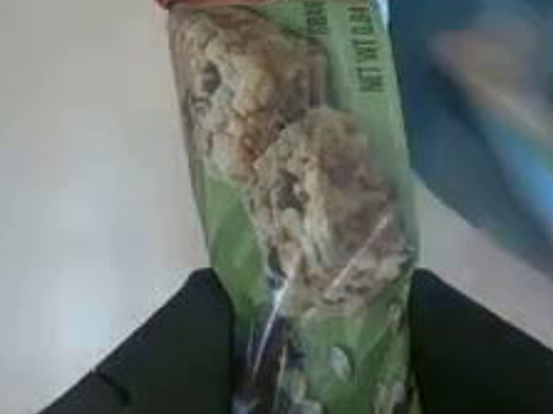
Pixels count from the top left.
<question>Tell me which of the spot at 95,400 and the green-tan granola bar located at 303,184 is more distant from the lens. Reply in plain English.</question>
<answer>Seen from the camera, of the spot at 95,400 and the green-tan granola bar located at 303,184 the further one is the green-tan granola bar located at 303,184.</answer>
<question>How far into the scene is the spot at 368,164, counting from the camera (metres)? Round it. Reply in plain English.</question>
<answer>Judging by eye, the spot at 368,164 is 0.10 m from the camera.</answer>
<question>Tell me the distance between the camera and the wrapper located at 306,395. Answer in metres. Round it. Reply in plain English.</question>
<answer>Looking through the camera, the wrapper located at 306,395 is about 0.09 m away.</answer>
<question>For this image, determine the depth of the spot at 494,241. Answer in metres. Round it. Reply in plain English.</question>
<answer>Along the camera's viewing axis, the spot at 494,241 is 0.32 m out.</answer>
